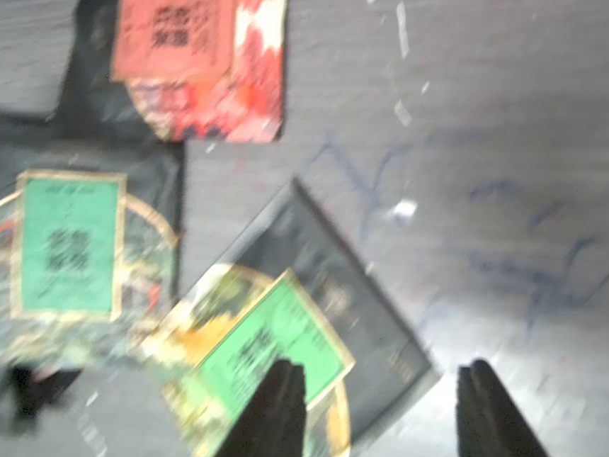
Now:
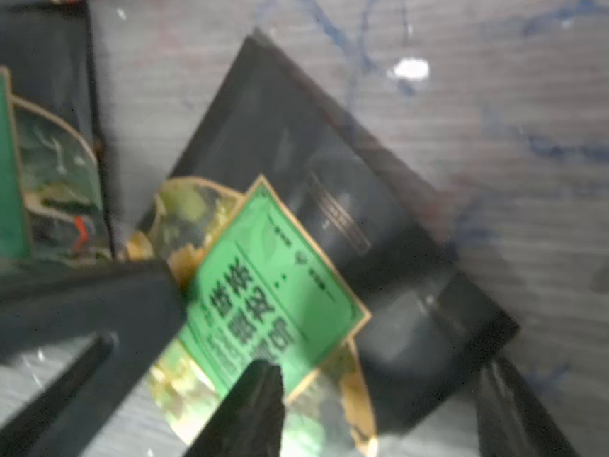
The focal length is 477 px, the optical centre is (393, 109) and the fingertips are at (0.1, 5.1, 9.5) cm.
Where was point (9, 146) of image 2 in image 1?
[113, 232]
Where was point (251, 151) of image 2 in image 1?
[282, 253]
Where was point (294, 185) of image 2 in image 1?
[311, 278]
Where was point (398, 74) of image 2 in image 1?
[395, 211]
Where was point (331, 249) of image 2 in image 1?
[332, 322]
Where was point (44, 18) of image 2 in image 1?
[153, 147]
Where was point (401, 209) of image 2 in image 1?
[384, 297]
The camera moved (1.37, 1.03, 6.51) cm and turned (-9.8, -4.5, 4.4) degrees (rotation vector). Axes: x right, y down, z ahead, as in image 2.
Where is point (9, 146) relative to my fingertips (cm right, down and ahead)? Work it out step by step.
Match in image 1: (113, 232)
Lens distortion: small
With the camera's turn undone = (113, 232) rotated by (9.8, 4.5, -4.4) degrees = (175, 163)
Shift in x = 175 - 9 = 166 px
Pixels from centre = 175 - 393 = -218 px
Depth = (focal length * move right - pixels from centre * move ahead) / shift = (477 * 1.37 - (-218) * 6.51) / 166 = (653.49 - (-1419.18)) / 166 = 2072.67 / 166 = 12.5 cm
Right of the camera = (x - centre x) * depth / focal length = (9 - 393) * 12.5 / 477 = -10.1 cm
Down from the camera = (y - centre y) * depth / focal length = (146 - 109) * 12.5 / 477 = 1.0 cm
Offset = (right, down, depth) - fingertips = (-10.1, 1.0, 12.5) - (0.1, 5.1, 9.5) = (-10.2, -4.1, 3.0) cm
Between the fingers? no
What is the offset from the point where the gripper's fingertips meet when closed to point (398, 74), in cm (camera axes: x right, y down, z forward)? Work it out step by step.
Match in image 1: (395, 211)
Lens distortion: small, but non-square pixels can throw off triangulation
Depth ~ 9.6 cm
Right of the camera = (x - centre x) * depth / focal length = (398 - 393) * 9.6 / 477 = 0.1 cm
Down from the camera = (y - centre y) * depth / focal length = (74 - 109) * 9.6 / 477 = -0.7 cm
Offset = (right, down, depth) - fingertips = (0.1, -0.7, 9.6) - (0.1, 5.1, 9.5) = (0.0, -5.8, 0.1) cm
Between the fingers? no
